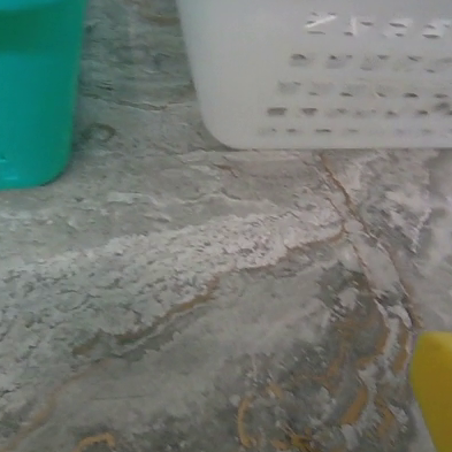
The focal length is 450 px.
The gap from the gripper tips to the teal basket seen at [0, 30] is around 0.081 m.
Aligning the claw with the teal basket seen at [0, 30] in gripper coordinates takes 0.040 m left and 0.062 m up.
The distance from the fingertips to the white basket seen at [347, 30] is 0.086 m.
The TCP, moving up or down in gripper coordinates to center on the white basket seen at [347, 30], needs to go 0.060 m up.
